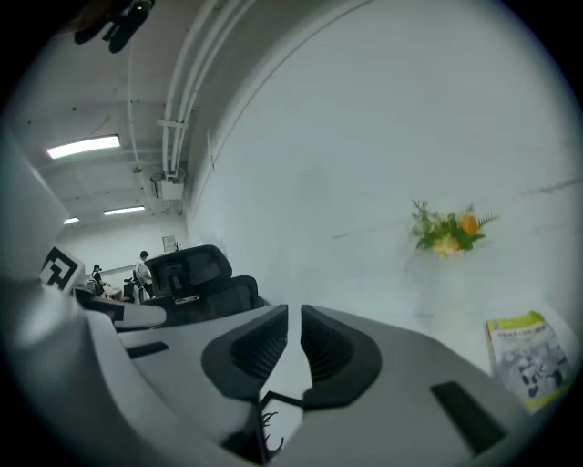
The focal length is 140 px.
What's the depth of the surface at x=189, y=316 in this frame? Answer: 40.4 cm
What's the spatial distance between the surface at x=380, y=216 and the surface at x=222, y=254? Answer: 58.6 cm
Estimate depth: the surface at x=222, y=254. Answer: 51.8 cm
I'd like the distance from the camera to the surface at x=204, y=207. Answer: 179.2 cm
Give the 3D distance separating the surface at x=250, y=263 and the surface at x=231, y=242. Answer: 35.4 cm
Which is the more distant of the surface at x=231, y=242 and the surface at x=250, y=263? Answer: the surface at x=231, y=242
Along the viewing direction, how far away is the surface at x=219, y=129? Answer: 112.2 cm
